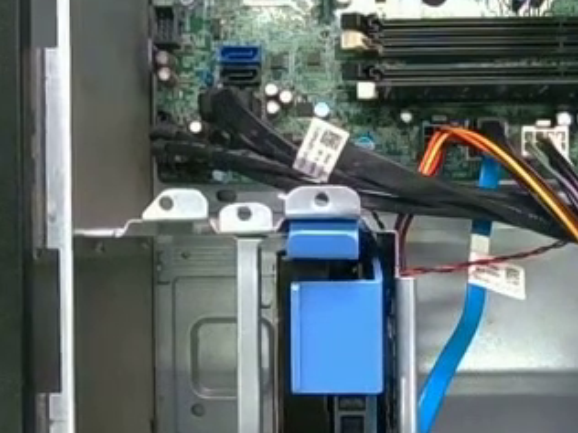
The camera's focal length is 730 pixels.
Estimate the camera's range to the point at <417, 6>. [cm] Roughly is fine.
31 cm
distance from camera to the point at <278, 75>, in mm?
311 mm
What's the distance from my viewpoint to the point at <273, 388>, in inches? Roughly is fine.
7 in
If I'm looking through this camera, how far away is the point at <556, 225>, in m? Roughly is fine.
0.25 m
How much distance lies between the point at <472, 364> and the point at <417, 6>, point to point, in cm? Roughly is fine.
16 cm
